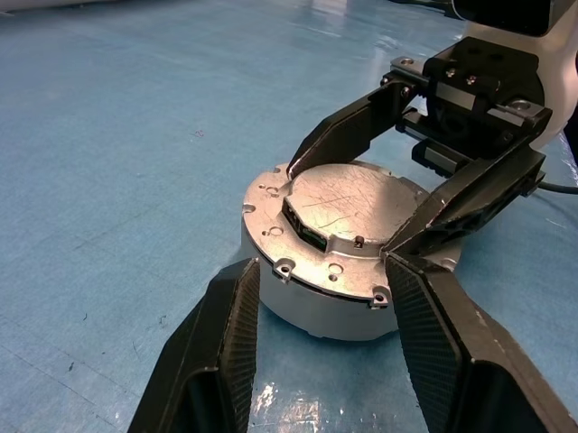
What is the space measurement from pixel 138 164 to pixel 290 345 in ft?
0.491

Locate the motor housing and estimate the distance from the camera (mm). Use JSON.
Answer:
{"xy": [308, 298], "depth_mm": 124}

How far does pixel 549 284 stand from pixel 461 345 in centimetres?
16.4

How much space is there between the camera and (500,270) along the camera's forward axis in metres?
0.192

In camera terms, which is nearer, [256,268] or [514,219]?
[256,268]

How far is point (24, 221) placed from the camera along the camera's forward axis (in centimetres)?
17.5

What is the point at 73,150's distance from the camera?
0.741 ft

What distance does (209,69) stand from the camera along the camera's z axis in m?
0.360

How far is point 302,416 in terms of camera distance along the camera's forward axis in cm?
12.5

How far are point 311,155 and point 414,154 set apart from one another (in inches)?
2.52

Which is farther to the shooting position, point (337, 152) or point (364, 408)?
point (337, 152)

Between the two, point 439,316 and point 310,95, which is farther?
point 310,95

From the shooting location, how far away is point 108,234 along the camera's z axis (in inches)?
6.91

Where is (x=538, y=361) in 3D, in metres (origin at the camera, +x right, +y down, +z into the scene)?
(0.108, 0.061, 0.154)

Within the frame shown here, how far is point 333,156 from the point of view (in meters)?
0.169

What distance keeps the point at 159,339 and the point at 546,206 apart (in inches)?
10.23

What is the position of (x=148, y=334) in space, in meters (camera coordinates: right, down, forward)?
(-0.055, 0.044, 0.140)

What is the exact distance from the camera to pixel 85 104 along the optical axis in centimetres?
27.3
